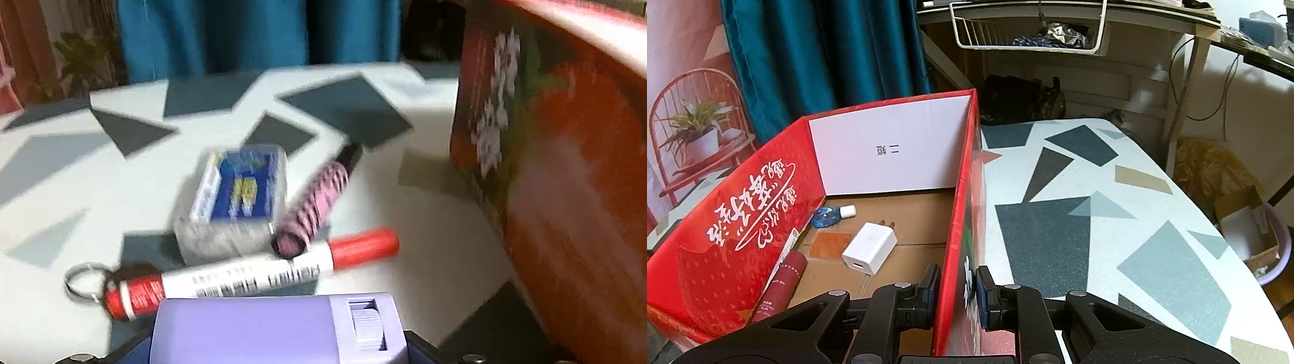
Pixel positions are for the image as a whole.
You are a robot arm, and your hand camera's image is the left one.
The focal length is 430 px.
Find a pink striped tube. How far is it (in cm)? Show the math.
Position in the image: (314, 209)
Edges: (303, 189), (332, 210)
Size in the image = sqrt((332 - 303)^2 + (210 - 189)^2) = 36 px
Real size ≈ 1.8 cm
Distance from the camera = focal length * real size / size in the image = 430 * 1.8 / 36 = 21.5 cm
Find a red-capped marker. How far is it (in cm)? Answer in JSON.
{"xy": [251, 277], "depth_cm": 18.8}
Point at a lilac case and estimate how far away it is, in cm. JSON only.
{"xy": [274, 345], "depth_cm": 12.7}
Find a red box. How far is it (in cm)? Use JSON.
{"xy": [599, 202], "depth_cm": 12.7}
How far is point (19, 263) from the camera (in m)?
0.224
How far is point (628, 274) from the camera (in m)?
0.112
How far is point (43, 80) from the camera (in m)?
0.809
